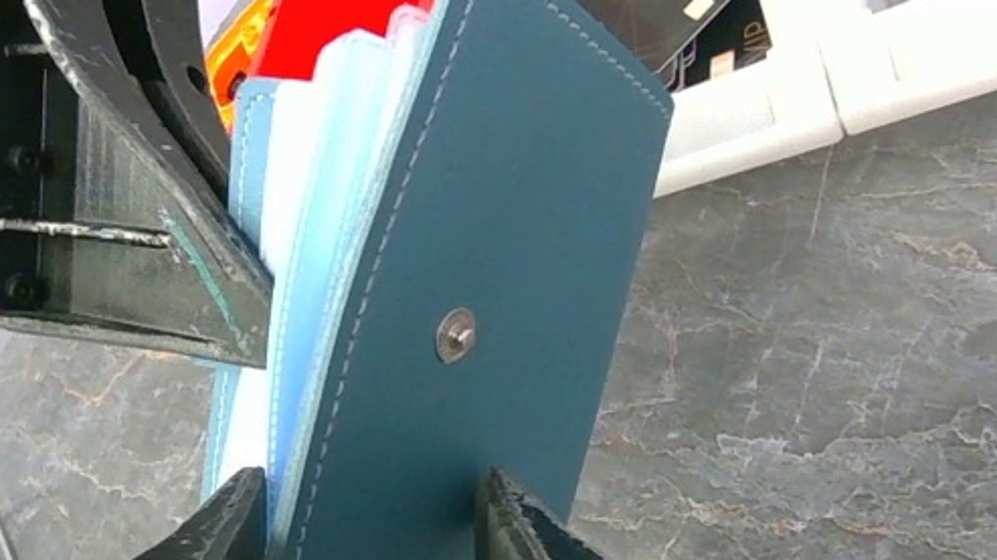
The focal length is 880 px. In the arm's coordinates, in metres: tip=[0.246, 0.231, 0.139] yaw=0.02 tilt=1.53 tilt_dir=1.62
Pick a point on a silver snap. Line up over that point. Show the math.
Silver snap: at (454, 340)
Where the gripper would land: (372, 482)
Gap right in the image ≈ 0.028 m
Gap up in the image ≈ 0.007 m
Image right, in the arm's axes = (cos(yaw), sin(yaw)) = (cos(0.02), sin(0.02)) = (1.000, 0.020)
Image up, in the arm's axes = (-sin(yaw), cos(yaw)) = (-0.020, 1.000)
Move = gap right · image right + gap up · image up = 0.028 · (1.000, 0.020) + 0.007 · (-0.020, 1.000) = (0.028, 0.008) m
New position = tip + move = (0.246, 0.231) + (0.028, 0.008) = (0.274, 0.239) m
Distance to move = √(0.028² + 0.008²) = 0.029 m
Already lined up (within 0.02 m)? 0.029 ≥ 0.02, so no
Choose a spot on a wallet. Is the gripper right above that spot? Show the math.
Wallet: at (441, 170)
Where the gripper would land: (372, 482)
Gap right in the image ≈ 0.039 m
Gap up in the image ≈ 0.019 m
Image right, in the arm's axes = (cos(yaw), sin(yaw)) = (cos(0.02), sin(0.02)) = (1.000, 0.020)
Image up, in the arm's axes = (-sin(yaw), cos(yaw)) = (-0.020, 1.000)
Move = gap right · image right + gap up · image up = 0.039 · (1.000, 0.020) + 0.019 · (-0.020, 1.000) = (0.039, 0.020) m
New position = tip + move = (0.246, 0.231) + (0.039, 0.020) = (0.285, 0.251) m
Distance to move = √(0.039² + 0.020²) = 0.044 m
Lined up (within 0.02 m)? 0.044 ≥ 0.02, so no
